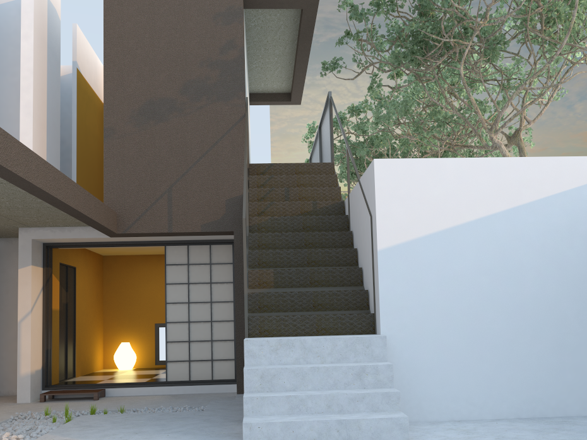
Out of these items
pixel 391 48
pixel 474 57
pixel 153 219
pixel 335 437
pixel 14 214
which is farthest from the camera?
pixel 474 57

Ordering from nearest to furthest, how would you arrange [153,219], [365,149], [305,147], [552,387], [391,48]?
[552,387] → [153,219] → [391,48] → [365,149] → [305,147]

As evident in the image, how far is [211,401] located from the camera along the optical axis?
599 centimetres

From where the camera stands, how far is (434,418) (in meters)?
4.52

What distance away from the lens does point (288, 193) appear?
266 inches

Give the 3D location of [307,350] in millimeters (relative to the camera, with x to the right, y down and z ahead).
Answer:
(110, 1047, 4407)

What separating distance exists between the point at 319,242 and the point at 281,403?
2289 mm

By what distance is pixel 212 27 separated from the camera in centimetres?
731

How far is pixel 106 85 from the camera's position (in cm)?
710

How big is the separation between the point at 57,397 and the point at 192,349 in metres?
1.83

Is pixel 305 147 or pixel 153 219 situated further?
pixel 305 147

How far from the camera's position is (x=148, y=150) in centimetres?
698

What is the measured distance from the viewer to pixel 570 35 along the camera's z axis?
6.65m

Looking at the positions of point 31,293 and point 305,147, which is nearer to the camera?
point 31,293

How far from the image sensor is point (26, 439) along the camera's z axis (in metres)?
4.48

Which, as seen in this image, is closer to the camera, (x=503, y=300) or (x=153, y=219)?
(x=503, y=300)

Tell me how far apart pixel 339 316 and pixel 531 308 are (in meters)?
1.64

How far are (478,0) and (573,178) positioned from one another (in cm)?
1640

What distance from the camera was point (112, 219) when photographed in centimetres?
662

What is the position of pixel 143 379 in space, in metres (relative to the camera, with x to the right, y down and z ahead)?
(-2.17, 2.30, 7.87)

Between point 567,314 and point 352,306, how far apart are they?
184cm

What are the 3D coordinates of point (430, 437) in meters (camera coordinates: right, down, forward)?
(1.00, 1.57, 3.92)

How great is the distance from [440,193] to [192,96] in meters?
3.65
